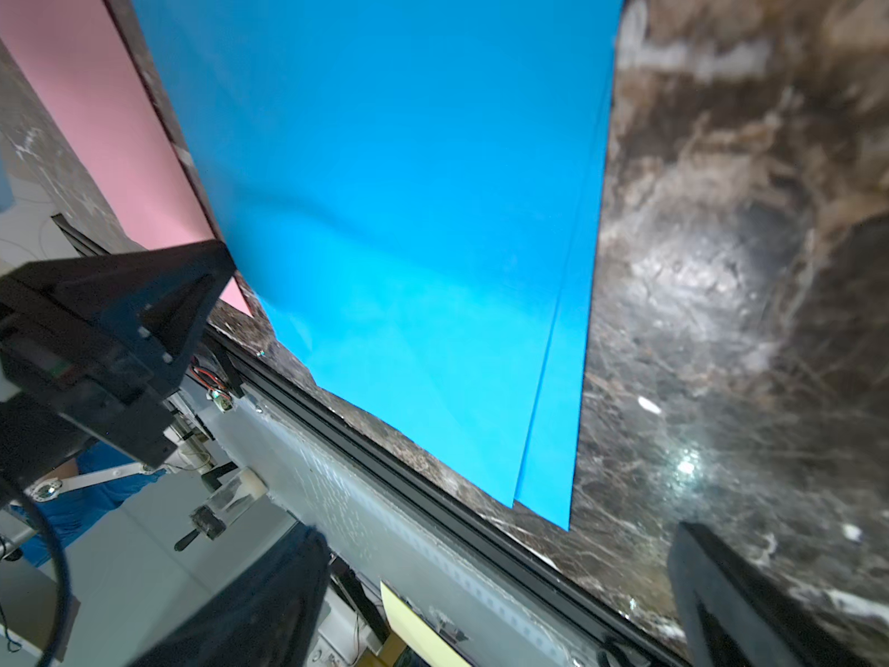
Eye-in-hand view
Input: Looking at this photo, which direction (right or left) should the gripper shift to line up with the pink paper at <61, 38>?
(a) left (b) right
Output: (a) left
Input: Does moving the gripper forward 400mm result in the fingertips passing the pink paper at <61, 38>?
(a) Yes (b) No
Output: (a) Yes
